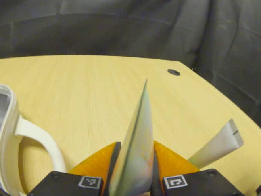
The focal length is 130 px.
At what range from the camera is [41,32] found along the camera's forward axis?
0.489 metres

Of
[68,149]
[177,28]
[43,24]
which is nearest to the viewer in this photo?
[68,149]

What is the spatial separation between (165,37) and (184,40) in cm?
15.0

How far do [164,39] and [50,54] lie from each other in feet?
2.326

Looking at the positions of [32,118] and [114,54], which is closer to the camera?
[32,118]

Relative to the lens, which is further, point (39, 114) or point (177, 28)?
point (177, 28)

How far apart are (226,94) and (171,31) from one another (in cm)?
60.0

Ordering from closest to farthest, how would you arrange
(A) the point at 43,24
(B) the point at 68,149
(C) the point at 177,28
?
(B) the point at 68,149, (A) the point at 43,24, (C) the point at 177,28

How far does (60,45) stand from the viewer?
57.9cm

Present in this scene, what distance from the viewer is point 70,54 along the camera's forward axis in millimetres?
633

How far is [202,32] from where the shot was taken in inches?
27.55

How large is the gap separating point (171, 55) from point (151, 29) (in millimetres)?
257

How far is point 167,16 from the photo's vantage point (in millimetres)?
594

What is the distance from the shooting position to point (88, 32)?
57.8 centimetres

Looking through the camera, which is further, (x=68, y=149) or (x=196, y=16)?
(x=196, y=16)

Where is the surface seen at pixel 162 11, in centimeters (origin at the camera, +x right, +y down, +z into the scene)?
(18.3, -56.6, 57.0)

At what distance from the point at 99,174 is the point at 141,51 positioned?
0.768m

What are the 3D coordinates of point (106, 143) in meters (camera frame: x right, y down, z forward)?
(-0.043, 0.093, 0.214)

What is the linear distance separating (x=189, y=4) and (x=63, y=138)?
3.168 ft

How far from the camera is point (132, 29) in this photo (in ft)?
2.053

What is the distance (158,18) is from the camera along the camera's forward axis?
596mm

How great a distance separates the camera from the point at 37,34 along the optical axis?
0.491 meters

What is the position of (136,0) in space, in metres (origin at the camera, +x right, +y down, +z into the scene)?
(0.027, -0.596, 0.502)
